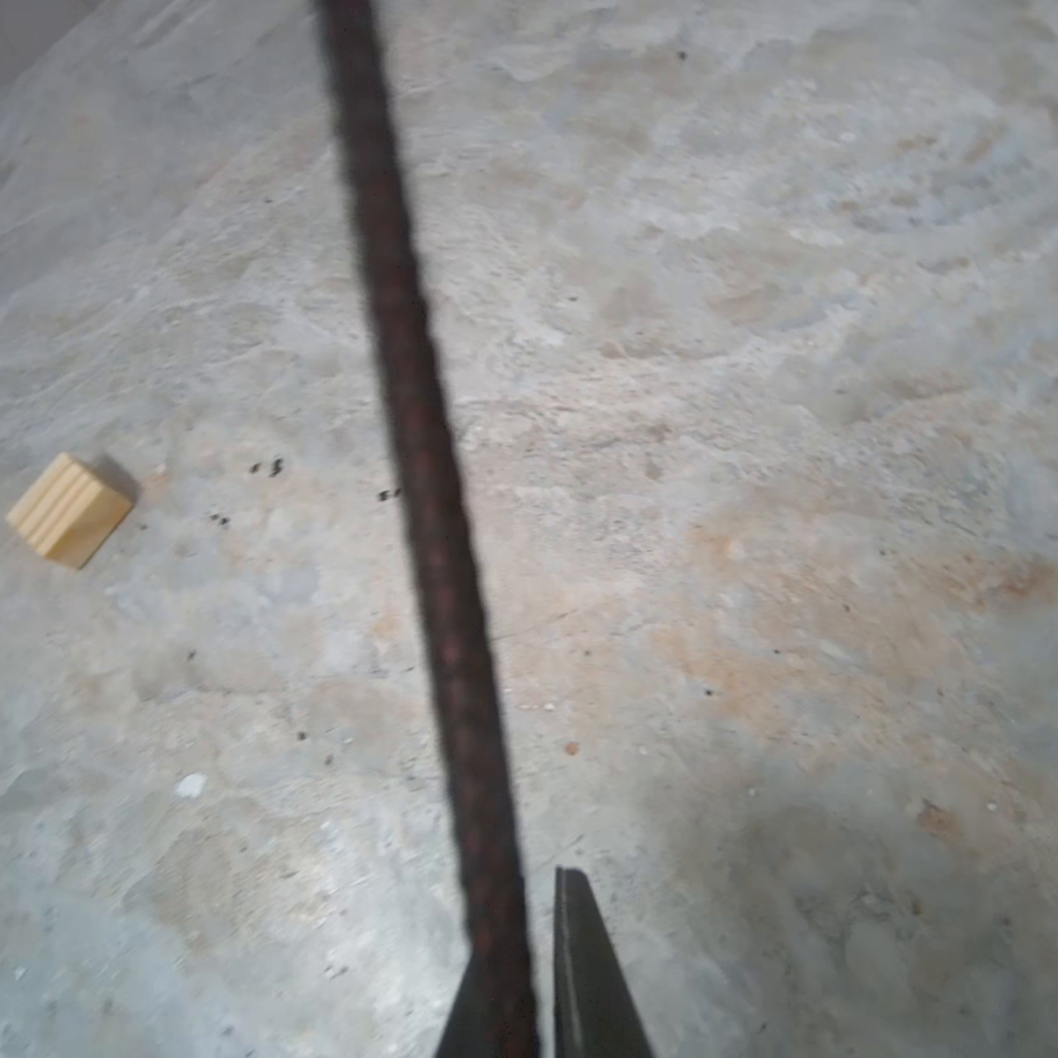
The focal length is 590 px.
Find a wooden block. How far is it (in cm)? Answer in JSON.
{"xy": [71, 512], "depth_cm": 21.3}
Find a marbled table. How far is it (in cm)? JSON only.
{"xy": [913, 459], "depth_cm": 17.0}
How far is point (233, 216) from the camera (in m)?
0.274
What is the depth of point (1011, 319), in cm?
17.8
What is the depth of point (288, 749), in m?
0.180
